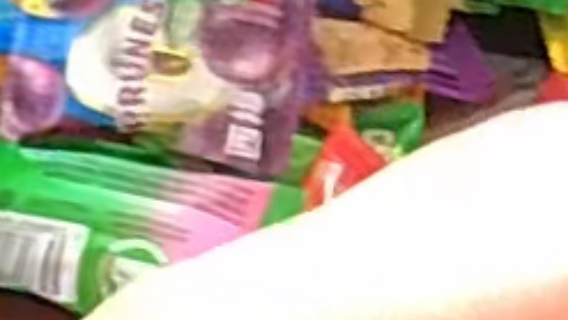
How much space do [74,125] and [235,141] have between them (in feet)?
0.120

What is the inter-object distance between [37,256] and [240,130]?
5.3 centimetres

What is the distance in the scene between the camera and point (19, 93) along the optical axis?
12.13 inches

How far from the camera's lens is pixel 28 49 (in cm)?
31.2

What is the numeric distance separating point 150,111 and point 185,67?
13 mm

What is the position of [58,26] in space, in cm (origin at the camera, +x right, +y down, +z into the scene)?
(-5.3, -3.2, 31.3)

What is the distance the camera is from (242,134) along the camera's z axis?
0.995 ft

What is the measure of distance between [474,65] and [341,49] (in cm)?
4.2

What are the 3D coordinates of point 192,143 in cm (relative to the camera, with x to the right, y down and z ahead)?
(-2.1, -0.4, 30.2)

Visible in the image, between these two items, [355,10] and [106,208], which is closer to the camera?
[106,208]

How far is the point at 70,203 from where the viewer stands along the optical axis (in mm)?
292

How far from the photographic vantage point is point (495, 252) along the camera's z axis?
0.658 ft

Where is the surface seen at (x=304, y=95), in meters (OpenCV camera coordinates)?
(0.005, -0.015, 0.311)

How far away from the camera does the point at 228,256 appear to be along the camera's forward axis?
21.6 cm

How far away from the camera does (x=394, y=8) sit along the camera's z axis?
33.0cm

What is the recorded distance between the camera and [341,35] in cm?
32.4

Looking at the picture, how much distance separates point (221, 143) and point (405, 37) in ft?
0.195

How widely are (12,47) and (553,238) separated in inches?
6.21

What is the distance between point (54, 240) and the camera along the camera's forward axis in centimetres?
28.7
